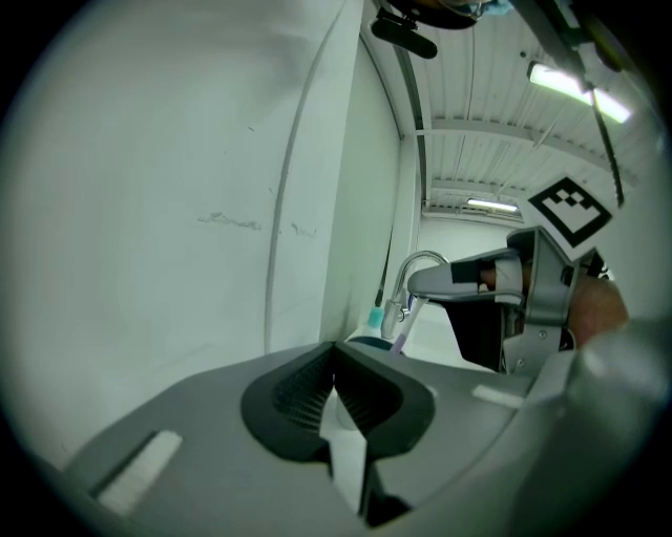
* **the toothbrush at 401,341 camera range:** 6.0 inches
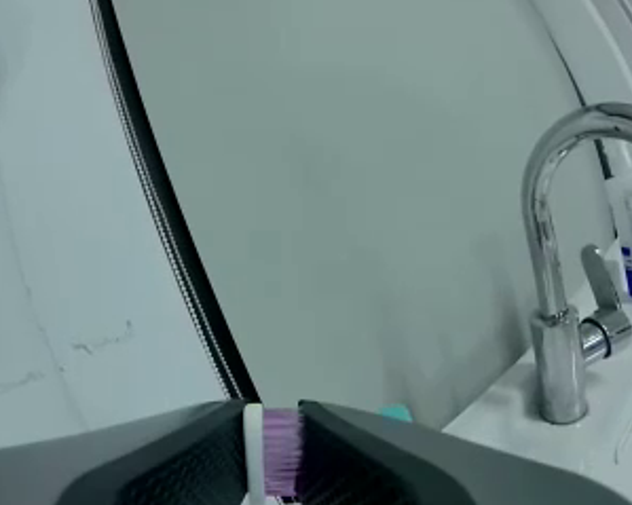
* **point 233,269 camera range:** 15.4 inches
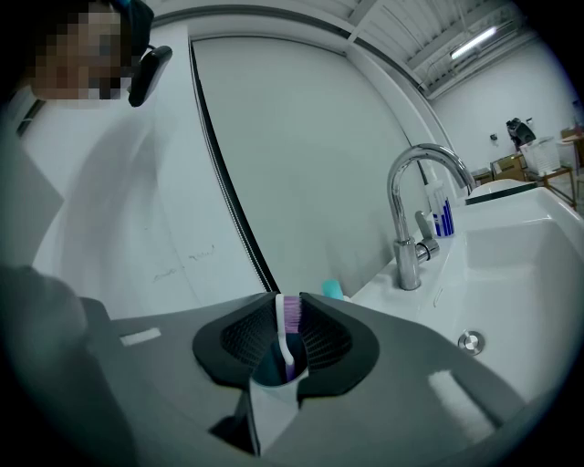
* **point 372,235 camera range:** 21.4 inches
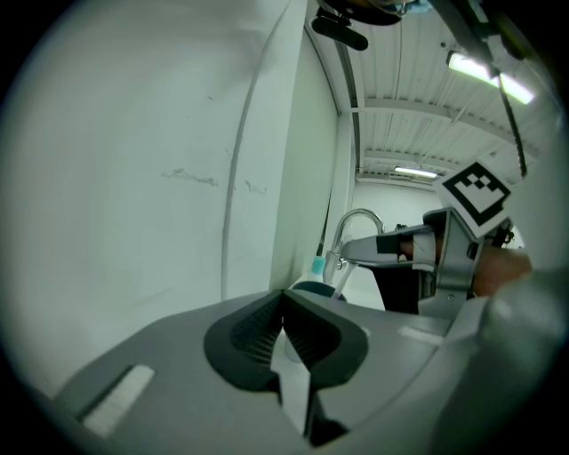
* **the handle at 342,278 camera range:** 6.2 inches
